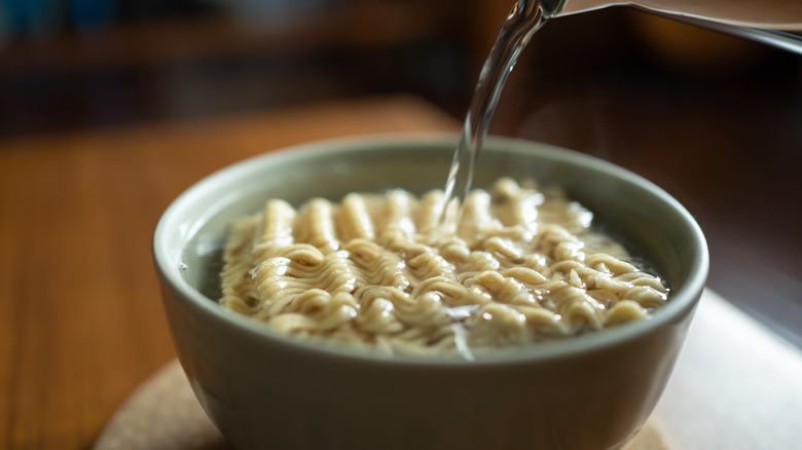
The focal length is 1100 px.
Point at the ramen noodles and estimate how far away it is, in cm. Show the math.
Position in the image: (433, 270)
Edge pixels: (223, 267), (664, 286)
Span in pixels = √((664 − 223)² + (286 − 267)²) = 441 px
Actual span ≈ 12.5 cm
Distance = focal length × actual span / span in pixels = 1100 × 12.5 / 441 = 31.2 cm
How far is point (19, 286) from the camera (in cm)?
43.6
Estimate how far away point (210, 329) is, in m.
0.27
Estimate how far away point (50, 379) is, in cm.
37.4
